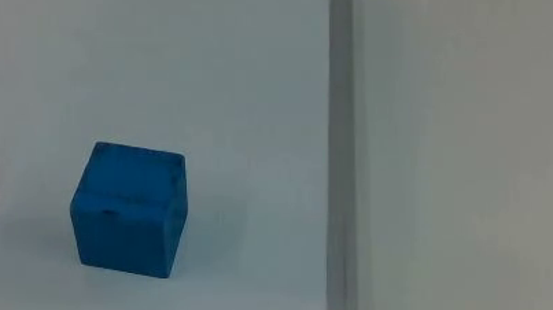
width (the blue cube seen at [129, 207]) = 6.4 centimeters.
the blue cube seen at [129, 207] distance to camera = 42.5 centimeters.
